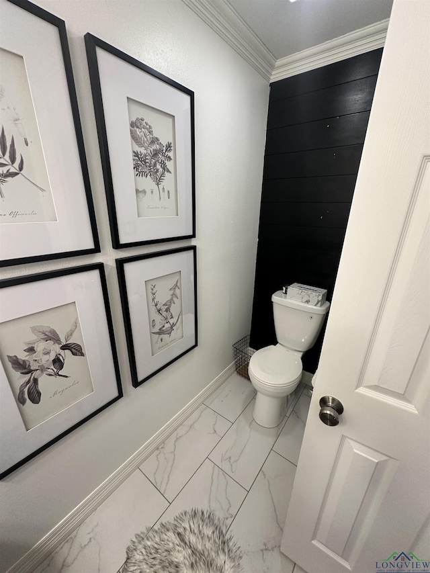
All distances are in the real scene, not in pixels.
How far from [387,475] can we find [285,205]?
1646 mm

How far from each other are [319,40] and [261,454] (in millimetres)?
2569

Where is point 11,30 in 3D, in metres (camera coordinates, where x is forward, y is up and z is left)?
(0.62, 0.69, 0.55)

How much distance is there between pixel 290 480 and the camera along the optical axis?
1.33 metres

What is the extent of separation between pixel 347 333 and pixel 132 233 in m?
0.91

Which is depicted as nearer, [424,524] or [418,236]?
[418,236]

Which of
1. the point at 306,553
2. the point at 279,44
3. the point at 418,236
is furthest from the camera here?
the point at 279,44

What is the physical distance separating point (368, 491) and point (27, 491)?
49.4 inches

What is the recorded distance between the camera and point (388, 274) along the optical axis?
55 centimetres

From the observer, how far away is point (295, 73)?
1.57 m

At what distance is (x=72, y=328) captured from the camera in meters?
0.91

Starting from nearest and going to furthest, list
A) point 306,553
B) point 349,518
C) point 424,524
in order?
point 424,524
point 349,518
point 306,553

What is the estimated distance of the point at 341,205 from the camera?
5.19 feet

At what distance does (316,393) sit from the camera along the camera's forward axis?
0.75 meters

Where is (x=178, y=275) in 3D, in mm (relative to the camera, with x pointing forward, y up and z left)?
(1315, 61, 209)

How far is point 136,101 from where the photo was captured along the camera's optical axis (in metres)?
0.92

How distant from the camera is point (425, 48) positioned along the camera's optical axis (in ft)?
1.40

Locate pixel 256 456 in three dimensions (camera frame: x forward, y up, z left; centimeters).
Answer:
(146, -108, -26)

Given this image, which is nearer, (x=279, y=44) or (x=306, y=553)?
(x=306, y=553)

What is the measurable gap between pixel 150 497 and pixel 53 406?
31.5 inches

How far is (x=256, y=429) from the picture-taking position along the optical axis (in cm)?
163

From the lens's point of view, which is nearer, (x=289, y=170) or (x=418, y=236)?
(x=418, y=236)

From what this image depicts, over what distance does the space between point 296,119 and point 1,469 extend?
241cm
